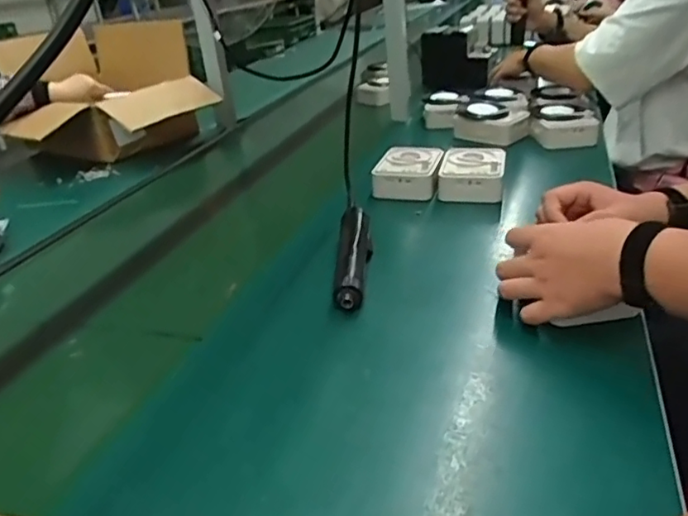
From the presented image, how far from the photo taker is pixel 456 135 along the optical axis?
1170mm

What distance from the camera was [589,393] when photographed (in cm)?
53.3

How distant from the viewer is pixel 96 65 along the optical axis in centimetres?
160.0

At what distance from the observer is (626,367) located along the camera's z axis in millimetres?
556

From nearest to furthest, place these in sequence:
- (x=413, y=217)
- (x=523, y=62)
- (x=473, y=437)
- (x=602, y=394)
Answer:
(x=473, y=437)
(x=602, y=394)
(x=413, y=217)
(x=523, y=62)

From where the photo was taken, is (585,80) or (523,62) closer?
(585,80)

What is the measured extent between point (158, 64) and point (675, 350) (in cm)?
136.9

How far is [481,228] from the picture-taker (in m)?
0.818

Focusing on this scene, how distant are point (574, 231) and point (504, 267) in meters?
0.086

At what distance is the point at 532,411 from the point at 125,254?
0.952m

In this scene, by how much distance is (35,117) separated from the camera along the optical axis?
121.9cm

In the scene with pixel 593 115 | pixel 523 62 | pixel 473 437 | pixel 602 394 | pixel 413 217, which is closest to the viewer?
pixel 473 437

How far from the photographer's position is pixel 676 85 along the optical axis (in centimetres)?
106.1

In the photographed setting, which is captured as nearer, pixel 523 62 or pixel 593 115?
pixel 593 115

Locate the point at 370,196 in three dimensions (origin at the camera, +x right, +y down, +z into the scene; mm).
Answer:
(43, -98, 933)

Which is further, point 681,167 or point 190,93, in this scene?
point 190,93

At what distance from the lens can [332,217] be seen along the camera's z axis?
0.807 metres

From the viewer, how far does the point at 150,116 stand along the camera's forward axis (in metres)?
1.202

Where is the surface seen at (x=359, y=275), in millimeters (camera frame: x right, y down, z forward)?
(17, 20, 657)

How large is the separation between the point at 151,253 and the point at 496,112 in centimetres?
71.5

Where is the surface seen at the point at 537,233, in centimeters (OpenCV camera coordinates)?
(19.2, -2.4, 57.9)

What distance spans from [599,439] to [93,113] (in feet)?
3.668

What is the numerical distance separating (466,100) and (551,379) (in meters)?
0.786
